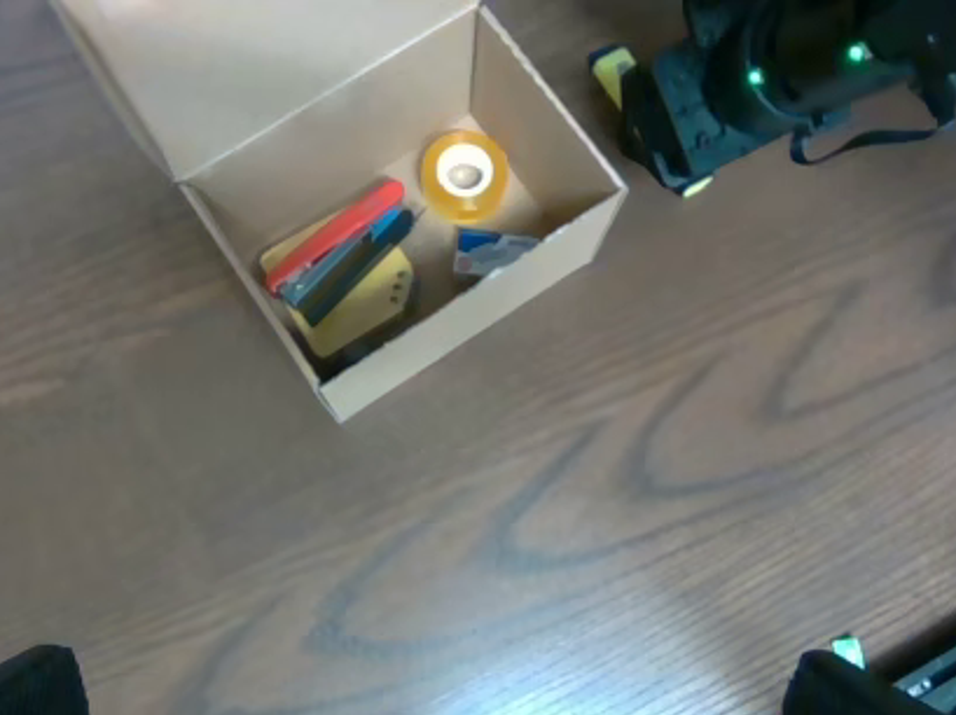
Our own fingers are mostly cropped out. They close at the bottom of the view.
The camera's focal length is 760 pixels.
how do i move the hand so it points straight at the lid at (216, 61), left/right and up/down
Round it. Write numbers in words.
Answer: left: eleven centimetres, then up: seven centimetres
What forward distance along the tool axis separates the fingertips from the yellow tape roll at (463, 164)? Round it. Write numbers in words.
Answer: forty-four centimetres
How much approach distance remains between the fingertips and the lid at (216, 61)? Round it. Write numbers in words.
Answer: thirty-nine centimetres
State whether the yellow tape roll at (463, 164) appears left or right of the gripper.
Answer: right
